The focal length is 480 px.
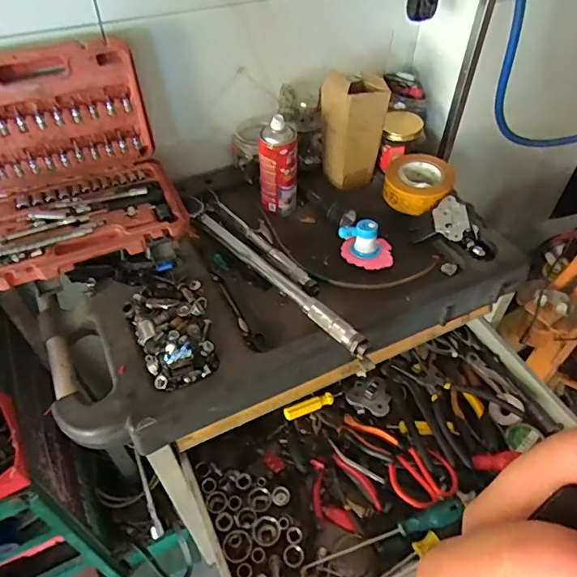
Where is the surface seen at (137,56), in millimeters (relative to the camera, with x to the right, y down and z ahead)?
(-233, -358, 746)

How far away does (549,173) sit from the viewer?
1.32 m

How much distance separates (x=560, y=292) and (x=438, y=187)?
1.025 ft

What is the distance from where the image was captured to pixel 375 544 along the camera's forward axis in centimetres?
69.6

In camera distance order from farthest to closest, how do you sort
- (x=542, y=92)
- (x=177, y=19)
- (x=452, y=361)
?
(x=542, y=92), (x=452, y=361), (x=177, y=19)

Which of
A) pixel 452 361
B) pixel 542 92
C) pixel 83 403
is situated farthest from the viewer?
pixel 542 92

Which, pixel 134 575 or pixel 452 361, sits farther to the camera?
pixel 134 575

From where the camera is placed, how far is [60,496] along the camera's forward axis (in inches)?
33.03

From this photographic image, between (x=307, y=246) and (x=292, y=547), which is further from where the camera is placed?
(x=307, y=246)

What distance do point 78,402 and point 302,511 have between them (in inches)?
14.55

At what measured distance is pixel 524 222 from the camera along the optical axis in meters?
1.47

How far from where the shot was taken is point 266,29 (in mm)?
809

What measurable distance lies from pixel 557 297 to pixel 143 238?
0.75 meters

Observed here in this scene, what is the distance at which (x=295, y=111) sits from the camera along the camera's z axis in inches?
33.74

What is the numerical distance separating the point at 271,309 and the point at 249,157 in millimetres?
320

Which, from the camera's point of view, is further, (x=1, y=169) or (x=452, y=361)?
(x=452, y=361)

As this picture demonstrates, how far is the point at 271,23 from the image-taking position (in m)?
0.81

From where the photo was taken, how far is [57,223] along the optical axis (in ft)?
2.27

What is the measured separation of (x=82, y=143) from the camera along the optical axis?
2.460 ft

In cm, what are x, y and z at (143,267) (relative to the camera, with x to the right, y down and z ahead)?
(-23.2, -3.3, 77.3)

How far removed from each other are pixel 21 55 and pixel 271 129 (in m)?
0.36

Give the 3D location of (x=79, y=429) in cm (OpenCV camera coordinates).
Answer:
(-26.7, 18.0, 61.6)

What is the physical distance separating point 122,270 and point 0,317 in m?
0.32
